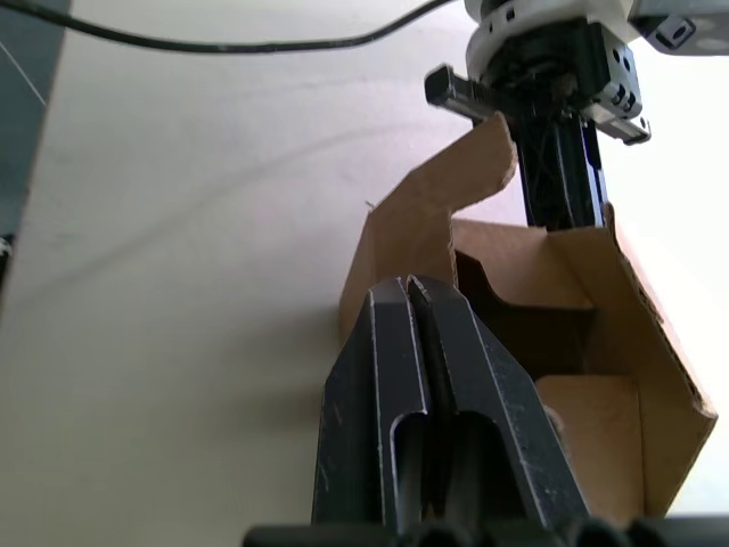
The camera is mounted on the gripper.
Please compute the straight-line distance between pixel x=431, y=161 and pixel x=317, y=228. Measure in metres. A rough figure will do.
0.08 metres
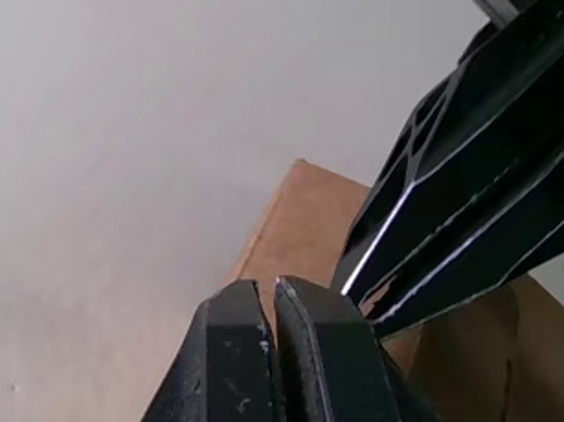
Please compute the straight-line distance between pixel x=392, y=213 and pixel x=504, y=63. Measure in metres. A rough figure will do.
0.03 metres
